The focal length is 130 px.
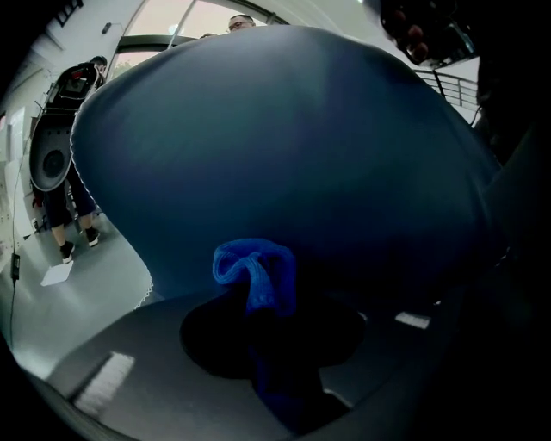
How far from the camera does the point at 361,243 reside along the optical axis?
115 mm

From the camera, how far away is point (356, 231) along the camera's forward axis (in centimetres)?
11.2
